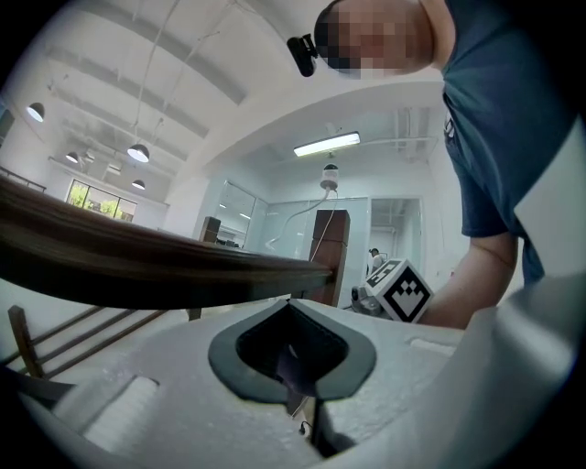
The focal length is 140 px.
1. What is the depth value of the surface at (363, 215)? Report lengths in metres. Roughly is fine. Return JSON.
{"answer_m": 2.4}
2. farther from camera: the rail located at (183, 272) or the surface at (285, 147)? Return JSON.
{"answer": "surface at (285, 147)"}
3. Which is nearer to the camera, would you say: the surface at (186, 247) or the surface at (322, 148)? Return JSON.
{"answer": "surface at (186, 247)"}
